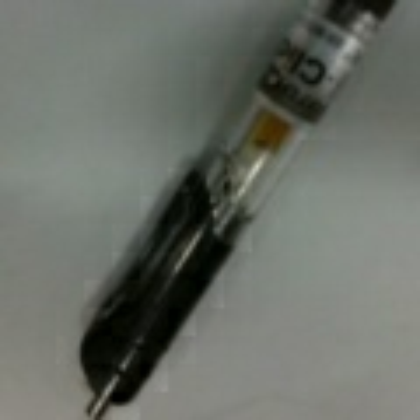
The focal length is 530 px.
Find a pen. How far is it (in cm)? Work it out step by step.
Pixel: (204, 218)
Endpoints: (191, 175), (252, 216)
Size in pixels = sqrt((252 - 191)**2 + (216 - 175)**2) = 73 px
True size ~ 1.3 cm
Depth = focal length * true size / size in pixels = 530 * 1.3 / 73 = 9.4 cm
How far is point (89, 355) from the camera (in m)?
0.109
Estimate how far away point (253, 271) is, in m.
0.109
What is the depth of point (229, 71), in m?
0.093
